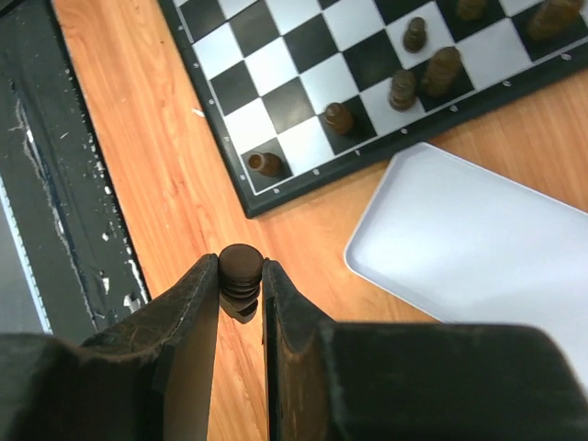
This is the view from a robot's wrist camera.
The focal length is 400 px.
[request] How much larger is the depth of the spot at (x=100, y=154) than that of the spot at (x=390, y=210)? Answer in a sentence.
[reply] The camera's distance to the spot at (x=100, y=154) is greater than its distance to the spot at (x=390, y=210) by 6.3 cm.
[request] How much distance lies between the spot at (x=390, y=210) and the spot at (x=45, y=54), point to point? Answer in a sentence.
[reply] Between the spot at (x=390, y=210) and the spot at (x=45, y=54), the distance is 34.5 cm.
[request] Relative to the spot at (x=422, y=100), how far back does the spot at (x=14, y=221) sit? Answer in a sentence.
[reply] The distance from the camera to the spot at (x=14, y=221) exceeds that to the spot at (x=422, y=100) by 11.0 cm.
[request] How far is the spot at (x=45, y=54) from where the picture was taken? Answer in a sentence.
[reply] The camera is separated from the spot at (x=45, y=54) by 35.0 cm.
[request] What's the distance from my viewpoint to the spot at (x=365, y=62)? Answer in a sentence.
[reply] The z-distance from the camera to the spot at (x=365, y=62) is 26.8 cm.
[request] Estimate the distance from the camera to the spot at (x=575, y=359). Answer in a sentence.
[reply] In camera coordinates, the spot at (x=575, y=359) has a depth of 26.3 cm.
